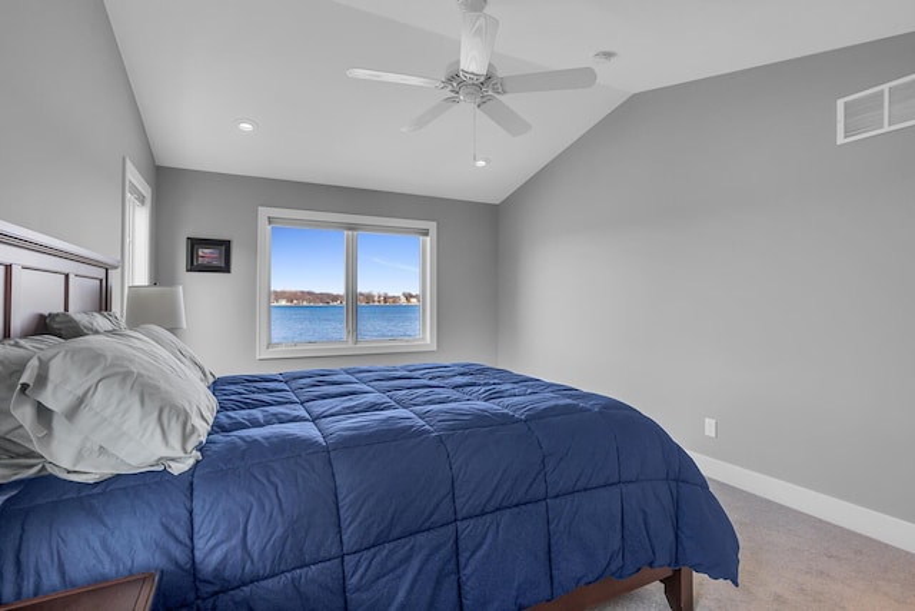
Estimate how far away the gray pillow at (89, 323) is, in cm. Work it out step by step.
Opposite edges: (44, 326), (122, 324)
Physical size ≈ 29.1 cm
Apparent size = √((122 - 44)² + (326 - 324)²) = 78 px
Focal length ≈ 460 px
Distance = focal length × physical size / apparent size = 460 × 29.1 / 78 = 171.6 cm
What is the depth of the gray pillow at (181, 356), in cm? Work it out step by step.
Opposite edges: (140, 325), (214, 380)
Physical size ≈ 40.0 cm
Apparent size = √((214 - 140)² + (380 - 325)²) = 92 px
Distance = focal length × physical size / apparent size = 460 × 40.0 / 92 = 200.0 cm
